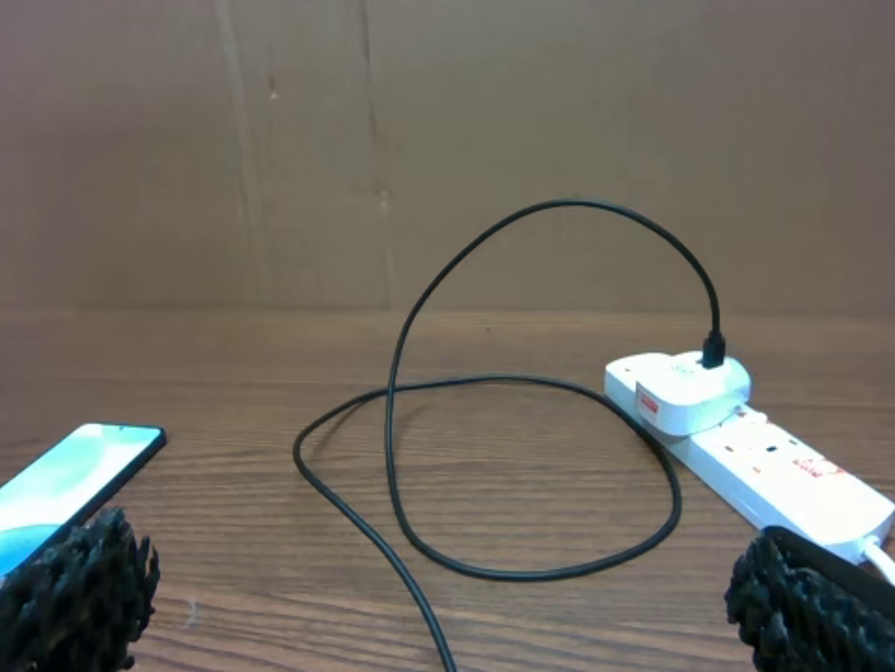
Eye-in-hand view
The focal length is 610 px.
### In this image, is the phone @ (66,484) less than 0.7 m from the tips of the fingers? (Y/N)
Y.

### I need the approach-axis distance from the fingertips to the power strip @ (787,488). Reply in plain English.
Something like 0.200 m.

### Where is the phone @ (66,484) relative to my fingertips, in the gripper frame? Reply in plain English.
Measured from the fingertips in gripper coordinates, the phone @ (66,484) lies 0.262 m to the left, 0.185 m down and 0.247 m forward.

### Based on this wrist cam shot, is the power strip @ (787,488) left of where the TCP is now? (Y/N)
N.

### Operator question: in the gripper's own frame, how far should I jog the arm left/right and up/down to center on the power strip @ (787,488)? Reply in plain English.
Move the gripper 0.184 m to the right and 0.147 m down.

